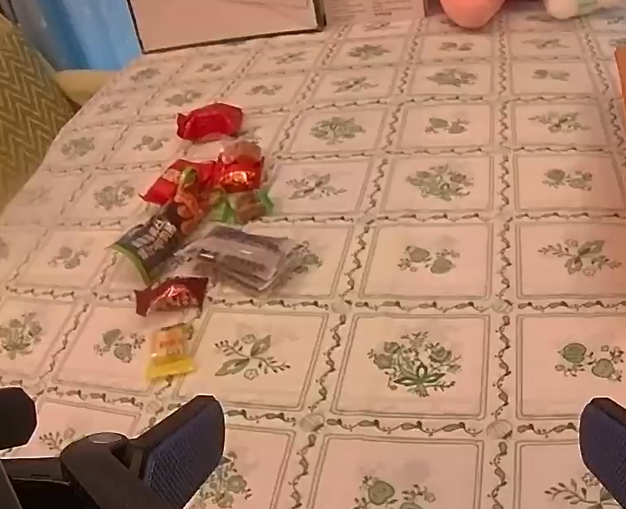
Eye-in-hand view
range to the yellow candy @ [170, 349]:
0.385 m.
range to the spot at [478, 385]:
0.326 m.
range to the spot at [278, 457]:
0.321 m.
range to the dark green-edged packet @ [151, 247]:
0.457 m.
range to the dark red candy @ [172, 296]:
0.420 m.
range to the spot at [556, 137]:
0.489 m.
